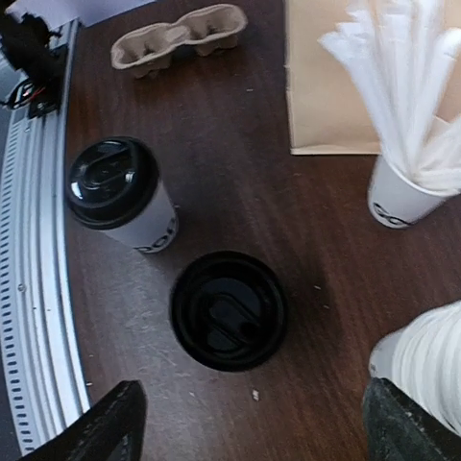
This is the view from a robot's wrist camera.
1. Which is horizontally closer to the left edge of the image, the lid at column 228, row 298 or the cup? Return JSON.
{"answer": "the lid"}
2. With image x growing to the right, if the target is the lid and the gripper is at the cup, is the error (target x minus gripper x) positive or negative? Return JSON.
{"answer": "negative"}
3. Rotate the picture 90 degrees anticlockwise: which edge, bottom or top, is the brown paper bag at column 327, row 114 now closer to? Return JSON.
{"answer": "top"}
4. If this photo were flipped vertically, which side would the brown paper bag at column 327, row 114 be on, left or right? Return JSON.
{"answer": "right"}
5. If this photo were rotated 180 degrees, which would then sit nearer the top edge, the lid or the cup? Return JSON.
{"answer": "the lid"}
